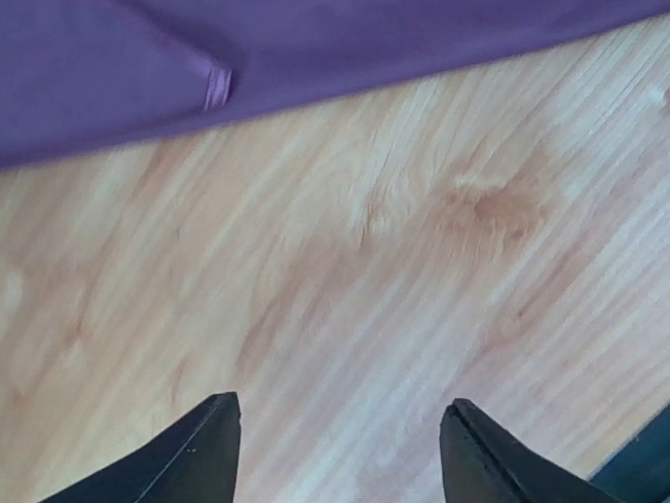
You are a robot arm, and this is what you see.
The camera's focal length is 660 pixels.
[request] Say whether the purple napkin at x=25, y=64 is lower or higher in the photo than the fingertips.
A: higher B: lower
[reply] A
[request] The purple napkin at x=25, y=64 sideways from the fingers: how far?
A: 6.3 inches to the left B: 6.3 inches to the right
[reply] A
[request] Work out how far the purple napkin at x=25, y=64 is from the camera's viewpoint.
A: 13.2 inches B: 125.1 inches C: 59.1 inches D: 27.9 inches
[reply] A
